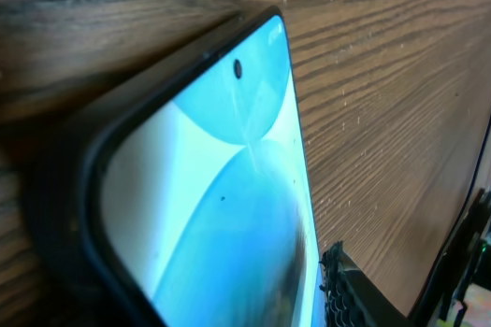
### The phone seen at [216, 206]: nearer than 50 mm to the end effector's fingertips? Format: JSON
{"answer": true}

